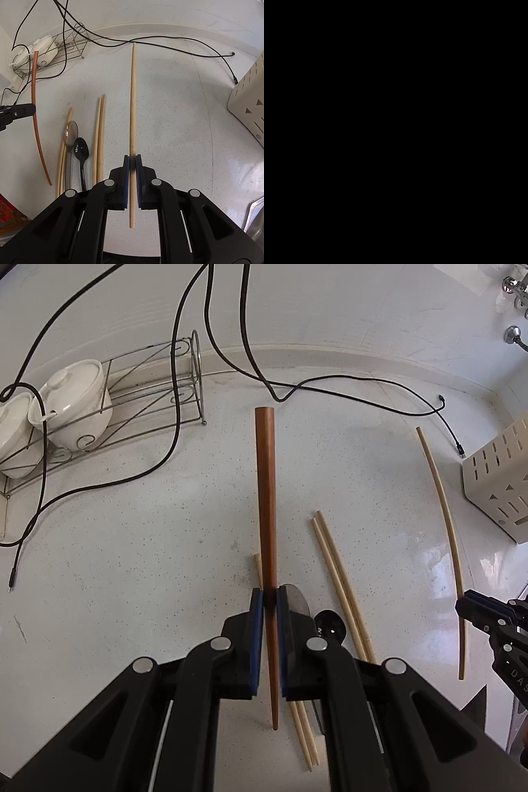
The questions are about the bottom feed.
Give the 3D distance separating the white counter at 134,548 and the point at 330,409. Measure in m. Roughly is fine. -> ~0.29 m
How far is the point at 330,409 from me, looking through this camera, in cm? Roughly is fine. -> Looks like 30 cm.
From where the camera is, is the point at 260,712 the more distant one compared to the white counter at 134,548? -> no
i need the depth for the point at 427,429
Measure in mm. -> Around 318 mm.
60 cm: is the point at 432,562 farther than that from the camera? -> no
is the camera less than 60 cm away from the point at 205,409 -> yes
